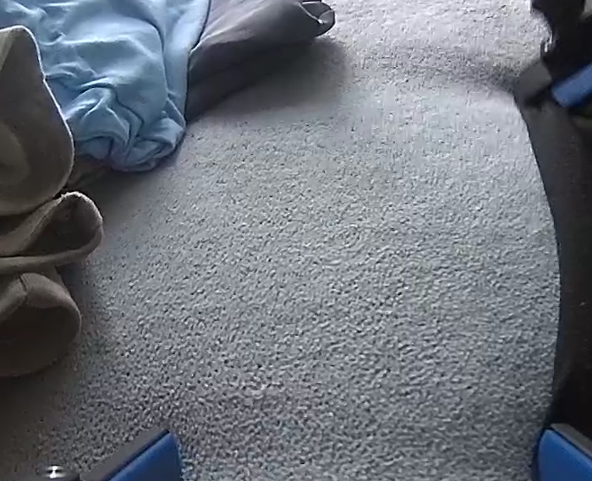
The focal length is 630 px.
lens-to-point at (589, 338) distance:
152mm.
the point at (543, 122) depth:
229mm.
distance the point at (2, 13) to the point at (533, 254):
219mm.
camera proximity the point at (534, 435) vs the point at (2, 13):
The point at (534, 435).
